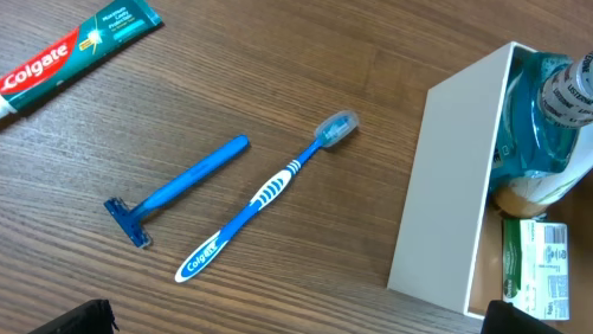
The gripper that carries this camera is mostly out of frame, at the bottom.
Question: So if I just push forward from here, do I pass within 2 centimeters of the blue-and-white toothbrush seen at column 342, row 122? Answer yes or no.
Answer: No.

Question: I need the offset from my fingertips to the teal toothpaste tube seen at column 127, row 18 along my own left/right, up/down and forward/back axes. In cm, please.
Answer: Left: 13.0 centimeters / up: 5.8 centimeters / forward: 24.1 centimeters.

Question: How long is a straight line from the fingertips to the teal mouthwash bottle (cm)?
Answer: Approx. 19.6 centimeters.

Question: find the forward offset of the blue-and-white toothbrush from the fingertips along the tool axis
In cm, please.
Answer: Approx. 22.9 centimeters.

